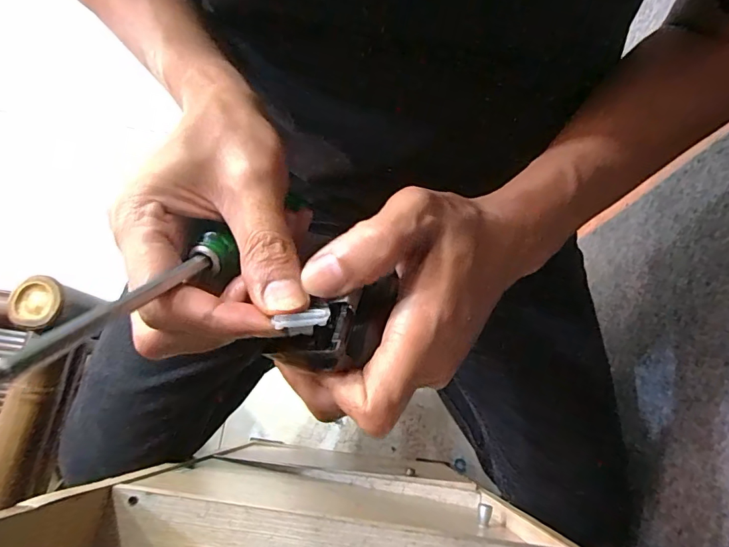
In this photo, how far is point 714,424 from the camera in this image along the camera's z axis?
431 millimetres

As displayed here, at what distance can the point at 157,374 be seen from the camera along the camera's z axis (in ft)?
1.535

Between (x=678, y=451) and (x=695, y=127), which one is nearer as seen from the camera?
(x=695, y=127)

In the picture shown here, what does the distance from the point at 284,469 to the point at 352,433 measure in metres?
0.387

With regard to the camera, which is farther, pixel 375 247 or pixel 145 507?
pixel 145 507

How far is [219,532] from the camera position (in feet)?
1.197

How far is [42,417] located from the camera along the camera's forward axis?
57.4 cm

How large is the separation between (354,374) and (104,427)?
404 millimetres

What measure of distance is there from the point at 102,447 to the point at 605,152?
0.516 m

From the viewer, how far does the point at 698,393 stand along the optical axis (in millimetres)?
455

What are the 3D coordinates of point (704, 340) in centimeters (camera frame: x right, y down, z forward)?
(33.7, 6.6, 45.7)

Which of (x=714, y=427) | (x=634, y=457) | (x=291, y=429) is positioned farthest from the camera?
(x=291, y=429)

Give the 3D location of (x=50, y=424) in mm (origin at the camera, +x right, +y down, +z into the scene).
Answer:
(-399, 192, 587)

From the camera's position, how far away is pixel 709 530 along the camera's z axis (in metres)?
0.423

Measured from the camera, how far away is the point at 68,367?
1.996 feet

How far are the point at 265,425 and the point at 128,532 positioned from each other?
2.028 ft

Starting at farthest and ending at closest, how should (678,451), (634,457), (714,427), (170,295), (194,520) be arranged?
(634,457) > (678,451) > (714,427) > (194,520) > (170,295)

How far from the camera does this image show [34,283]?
0.575 m

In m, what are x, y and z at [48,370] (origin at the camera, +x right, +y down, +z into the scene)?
(-0.400, 0.122, 0.583)

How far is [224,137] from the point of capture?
20.4 centimetres

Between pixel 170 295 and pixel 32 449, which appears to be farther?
pixel 32 449

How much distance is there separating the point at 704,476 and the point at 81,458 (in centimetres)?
61.3

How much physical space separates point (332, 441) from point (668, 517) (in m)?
0.640
